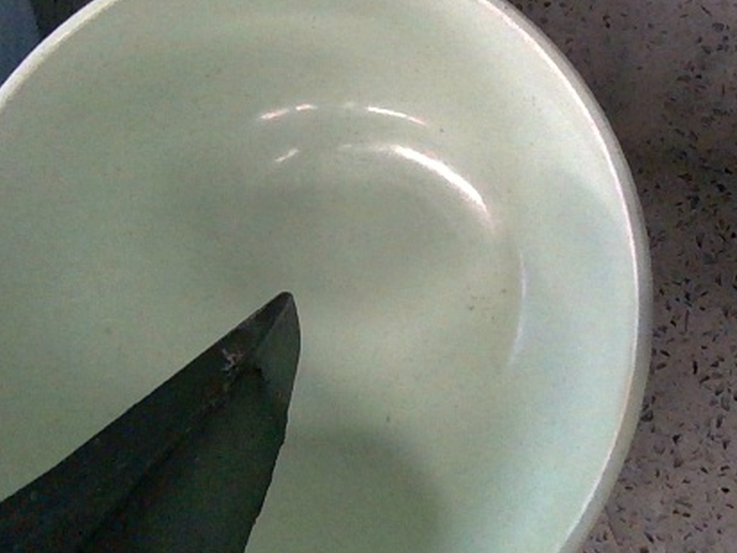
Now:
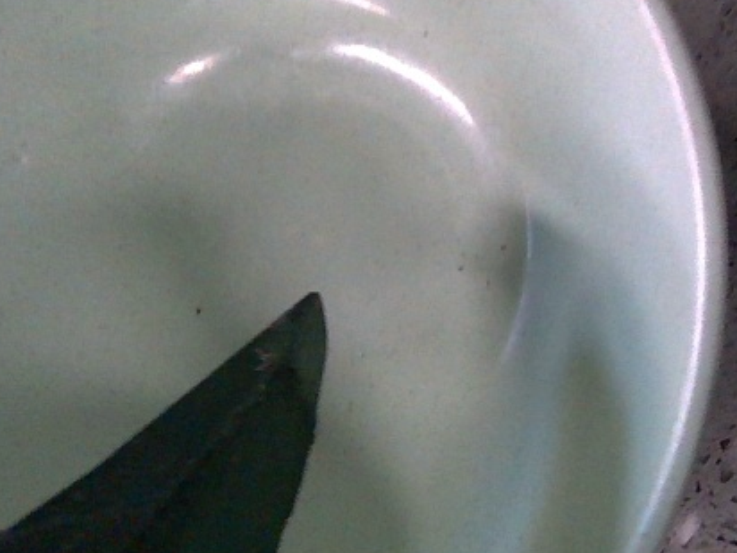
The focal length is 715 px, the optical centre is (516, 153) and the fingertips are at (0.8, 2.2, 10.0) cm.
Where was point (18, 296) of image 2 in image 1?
[131, 338]
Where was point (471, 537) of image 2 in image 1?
[484, 512]
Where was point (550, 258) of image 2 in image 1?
[538, 298]
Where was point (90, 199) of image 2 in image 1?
[185, 261]
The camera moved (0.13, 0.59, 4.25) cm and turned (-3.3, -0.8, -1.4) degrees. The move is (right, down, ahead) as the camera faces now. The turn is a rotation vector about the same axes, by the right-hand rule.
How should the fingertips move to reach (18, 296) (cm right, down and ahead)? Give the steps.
Match in image 1: (131, 338)
Lens distortion: small
Without the rotation = (131, 338) rotated by (3.3, 0.8, 1.4) degrees = (145, 284)
Disparity in x = 145 - 18 = 127 px
Pixels from centre = 145 - 516 = -371 px
Depth = (focal length × move right - pixels from centre × move ahead) / disparity = (715 × 0.13 - (-371) × 4.25) / 127 = (92.95 - (-1576.75)) / 127 = 1669.7 / 127 = 13.1 cm
Right of the camera = (x - centre x) × depth / focal length = (18 - 516) × 13.1 / 715 = -9.1 cm
Down from the camera = (y - centre y) × depth / focal length = (296 - 153) × 13.1 / 715 = 2.6 cm
Offset = (right, down, depth) - fingertips = (-9.1, 2.6, 13.1) - (0.8, 2.2, 10.0) = (-9.9, 0.4, 3.1) cm
Would the fingertips close on that exact spot? no
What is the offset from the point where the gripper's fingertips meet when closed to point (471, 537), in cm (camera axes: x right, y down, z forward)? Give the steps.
Match in image 1: (484, 512)
Lens distortion: small
Without the rotation = (484, 512) rotated by (3.3, 0.8, 1.4) degrees = (487, 461)
Disparity in y = 461 - 537 = -76 px
Pixels from centre = 461 - 153 = 308 px
Depth = (focal length × move down - pixels from centre × move ahead) / disparity = (715 × 0.59 - 308 × 4.25) / (-76) = (421.85 - 1309) / (-76) = -887.15 / (-76) = 11.7 cm
Right of the camera = (x - centre x) × depth / focal length = (471 - 516) × 11.7 / 715 = -0.7 cm
Down from the camera = (y - centre y) × depth / focal length = (537 - 153) × 11.7 / 715 = 6.3 cm
Offset = (right, down, depth) - fingertips = (-0.7, 6.3, 11.7) - (0.8, 2.2, 10.0) = (-1.5, 4.1, 1.7) cm
Would the fingertips close on that exact spot? no
